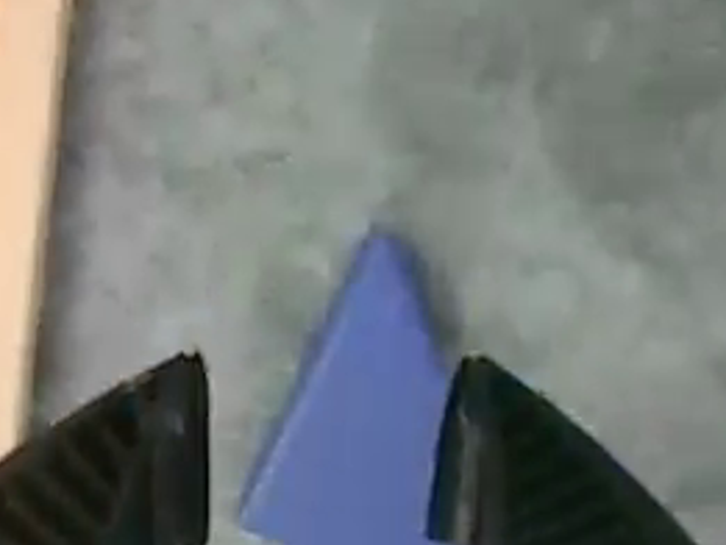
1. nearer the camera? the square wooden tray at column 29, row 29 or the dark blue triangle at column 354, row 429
The square wooden tray.
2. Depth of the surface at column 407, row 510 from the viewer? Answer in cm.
18.5 centimetres.
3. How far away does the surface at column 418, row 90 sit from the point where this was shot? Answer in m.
0.167 metres.
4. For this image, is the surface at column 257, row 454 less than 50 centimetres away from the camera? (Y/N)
Y.
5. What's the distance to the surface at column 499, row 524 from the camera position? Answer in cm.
10.6 centimetres.
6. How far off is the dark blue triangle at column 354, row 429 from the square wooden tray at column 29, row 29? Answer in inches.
2.8 inches.
